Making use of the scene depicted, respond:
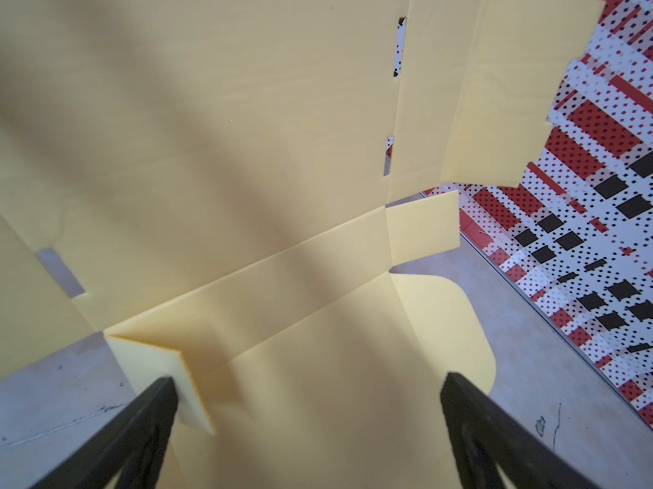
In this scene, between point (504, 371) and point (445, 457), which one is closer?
point (445, 457)

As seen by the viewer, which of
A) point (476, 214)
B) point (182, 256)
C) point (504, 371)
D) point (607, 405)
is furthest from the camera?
point (476, 214)

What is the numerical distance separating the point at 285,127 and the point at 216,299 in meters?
0.074

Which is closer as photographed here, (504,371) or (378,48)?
(378,48)

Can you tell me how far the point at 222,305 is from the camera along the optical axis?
4.74 inches

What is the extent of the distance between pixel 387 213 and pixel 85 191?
0.136 metres

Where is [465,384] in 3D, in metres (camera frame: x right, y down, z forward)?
(0.043, 0.041, 0.091)

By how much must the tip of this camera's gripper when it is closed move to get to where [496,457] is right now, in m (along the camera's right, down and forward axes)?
(0.051, 0.003, -0.020)

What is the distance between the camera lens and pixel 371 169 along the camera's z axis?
0.448 feet

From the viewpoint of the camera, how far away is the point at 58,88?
6.2 cm

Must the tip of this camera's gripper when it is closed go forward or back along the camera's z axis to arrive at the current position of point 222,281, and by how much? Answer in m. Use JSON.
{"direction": "forward", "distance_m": 0.022}

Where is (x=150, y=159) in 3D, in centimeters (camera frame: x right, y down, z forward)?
(-5.5, -2.5, 8.1)

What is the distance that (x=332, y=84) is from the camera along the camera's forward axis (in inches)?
4.08

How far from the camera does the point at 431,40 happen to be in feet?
0.388

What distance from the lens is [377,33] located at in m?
0.104

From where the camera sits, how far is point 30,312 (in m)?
0.077

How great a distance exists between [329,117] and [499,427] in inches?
4.22

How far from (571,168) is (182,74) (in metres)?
0.446

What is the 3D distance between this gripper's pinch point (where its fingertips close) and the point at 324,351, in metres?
0.061

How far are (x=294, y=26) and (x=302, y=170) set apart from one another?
0.153ft

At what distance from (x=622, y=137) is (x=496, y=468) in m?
0.403

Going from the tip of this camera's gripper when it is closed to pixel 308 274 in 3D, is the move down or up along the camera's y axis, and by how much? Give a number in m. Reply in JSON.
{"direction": "up", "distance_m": 0.034}

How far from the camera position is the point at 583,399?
324 mm

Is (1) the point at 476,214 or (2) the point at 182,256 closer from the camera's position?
(2) the point at 182,256

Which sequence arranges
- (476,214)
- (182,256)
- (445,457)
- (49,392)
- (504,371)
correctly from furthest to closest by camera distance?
(476,214)
(504,371)
(445,457)
(49,392)
(182,256)

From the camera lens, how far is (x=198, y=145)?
0.087 m

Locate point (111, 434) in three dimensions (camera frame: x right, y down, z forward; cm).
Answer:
(-5.3, 4.4, 6.4)
